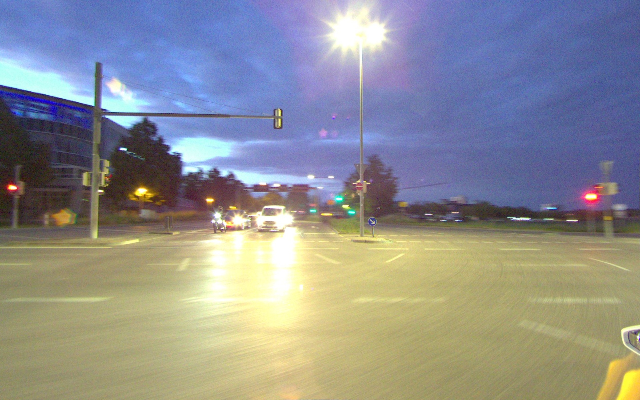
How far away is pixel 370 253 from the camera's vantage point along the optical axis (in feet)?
37.2

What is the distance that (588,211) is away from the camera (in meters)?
25.4

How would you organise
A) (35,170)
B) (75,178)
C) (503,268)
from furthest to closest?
(75,178) > (35,170) > (503,268)

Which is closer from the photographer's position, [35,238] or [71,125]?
[35,238]

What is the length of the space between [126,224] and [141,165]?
63.8 ft

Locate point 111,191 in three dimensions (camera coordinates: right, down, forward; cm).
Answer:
(-2547, -124, 3964)

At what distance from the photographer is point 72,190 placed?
124ft

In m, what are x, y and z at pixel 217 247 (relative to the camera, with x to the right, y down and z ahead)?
(-4.12, 1.70, 12.85)

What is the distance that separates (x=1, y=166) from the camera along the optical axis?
30.5 metres

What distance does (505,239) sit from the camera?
16707 millimetres

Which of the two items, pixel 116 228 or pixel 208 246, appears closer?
pixel 208 246

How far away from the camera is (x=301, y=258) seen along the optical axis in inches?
407

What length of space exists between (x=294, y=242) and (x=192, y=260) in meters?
5.88

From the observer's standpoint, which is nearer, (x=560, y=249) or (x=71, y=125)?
(x=560, y=249)

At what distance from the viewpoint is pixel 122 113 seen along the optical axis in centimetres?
1530

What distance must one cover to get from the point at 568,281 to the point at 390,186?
49057 mm

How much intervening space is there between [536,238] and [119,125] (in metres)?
60.9

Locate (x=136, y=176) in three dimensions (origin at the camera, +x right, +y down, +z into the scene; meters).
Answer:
(-22.36, -2.95, 39.44)

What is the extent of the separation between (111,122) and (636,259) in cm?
6239

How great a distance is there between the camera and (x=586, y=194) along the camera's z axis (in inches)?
1003

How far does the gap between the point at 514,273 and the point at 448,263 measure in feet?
5.74

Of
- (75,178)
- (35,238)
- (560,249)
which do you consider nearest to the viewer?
(560,249)

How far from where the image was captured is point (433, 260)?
983 centimetres
